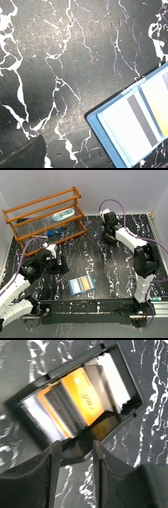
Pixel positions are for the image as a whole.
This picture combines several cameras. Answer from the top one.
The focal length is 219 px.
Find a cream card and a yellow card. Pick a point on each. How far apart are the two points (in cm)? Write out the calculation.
Cream card: at (128, 126), depth ≈ 29.8 cm
Yellow card: at (167, 103), depth ≈ 31.8 cm
Gap across the image ≈ 6.7 cm
Depth gap = 31.8 − 29.8 = 2.0 cm
Straight-line distance = √(gap across the image² + depth gap²) = √(6.7² + 2.0²) = 7.0 cm
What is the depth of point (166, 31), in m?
0.311
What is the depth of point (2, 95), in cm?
24.3
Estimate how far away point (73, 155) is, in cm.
28.8
